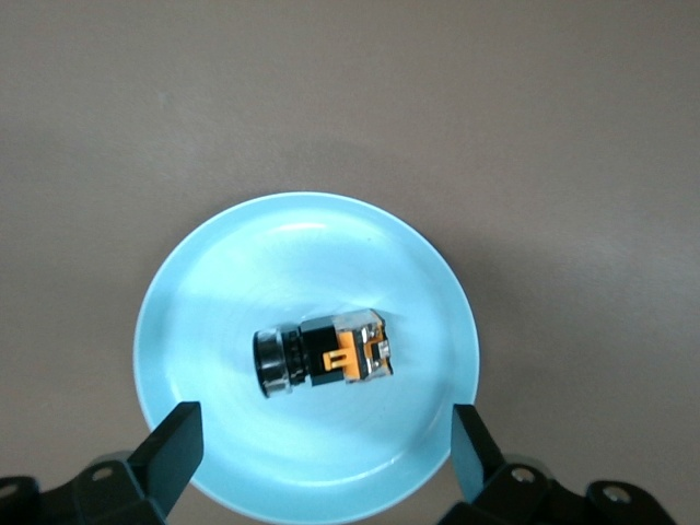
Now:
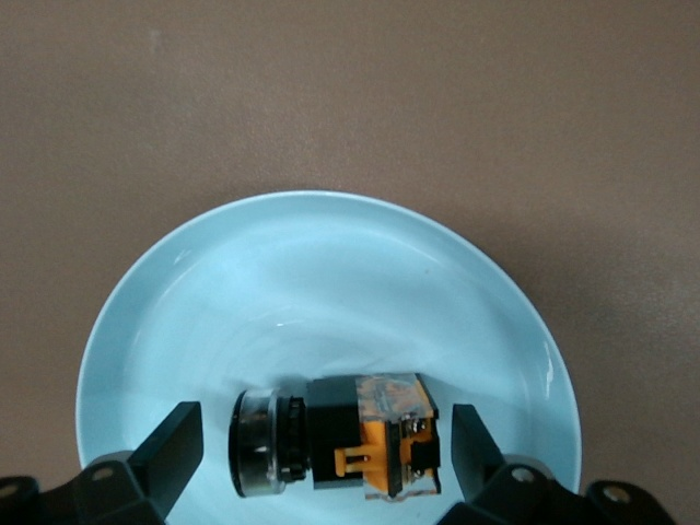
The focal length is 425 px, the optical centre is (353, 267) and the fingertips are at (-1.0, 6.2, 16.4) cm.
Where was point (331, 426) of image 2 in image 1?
[319, 341]
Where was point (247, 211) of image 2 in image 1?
[241, 213]
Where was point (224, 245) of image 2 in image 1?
[228, 238]
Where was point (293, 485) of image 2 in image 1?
[299, 386]
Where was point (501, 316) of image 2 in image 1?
[422, 265]
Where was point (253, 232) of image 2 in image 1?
[247, 226]
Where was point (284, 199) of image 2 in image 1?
[266, 201]
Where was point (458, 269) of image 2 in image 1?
[391, 236]
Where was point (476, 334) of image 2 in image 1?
[407, 279]
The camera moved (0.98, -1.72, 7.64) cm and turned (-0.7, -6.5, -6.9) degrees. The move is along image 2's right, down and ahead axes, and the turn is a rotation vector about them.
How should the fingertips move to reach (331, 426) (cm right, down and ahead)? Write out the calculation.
Match in image 1: (319, 341)
Lens distortion: small
Corrected for the turn = (319, 341) rotated by (0.7, 6.5, 6.9) degrees = (359, 334)
Parallax in y = 334 - 426 = -92 px
Pixels from centre = 334 - 267 = 67 px
Depth = (focal length * move down - pixels from centre * move ahead) / parallax = (425 * (-1.72) - 67 * 7.64) / (-92) = (-731 - 511.88) / (-92) = -1242.88 / (-92) = 13.5 cm
Right of the camera = (x - centre x) * depth / focal length = (331 - 353) * 13.5 / 425 = -0.7 cm
Down from the camera = (y - centre y) * depth / focal length = (426 - 267) * 13.5 / 425 = 5.1 cm
From the fingertips = (right, down, depth) - fingertips = (-0.7, 5.1, 13.5) - (-1.0, 6.2, 16.4) = (0.3, -1.1, -2.9) cm
Would the fingertips close on that exact spot? maybe
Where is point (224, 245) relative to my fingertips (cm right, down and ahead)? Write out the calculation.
Match in image 1: (228, 238)
Lens distortion: small
Corrected for the turn = (228, 238) rotated by (0.7, 6.5, 6.9) degrees = (283, 222)
Parallax in x = 283 - 224 = 59 px
Pixels from centre = 283 - 353 = -70 px
Depth = (focal length * move right - pixels from centre * move ahead) / parallax = (425 * 0.98 - (-70) * 7.64) / 59 = (416.5 - (-534.8)) / 59 = 951.3 / 59 = 16.1 cm
Right of the camera = (x - centre x) * depth / focal length = (224 - 353) * 16.1 / 425 = -4.9 cm
Down from the camera = (y - centre y) * depth / focal length = (245 - 267) * 16.1 / 425 = -0.8 cm
From the fingertips = (right, down, depth) - fingertips = (-4.9, -0.8, 16.1) - (-1.0, 6.2, 16.4) = (-3.9, -7.0, -0.3) cm
Would the fingertips close on that exact spot? no
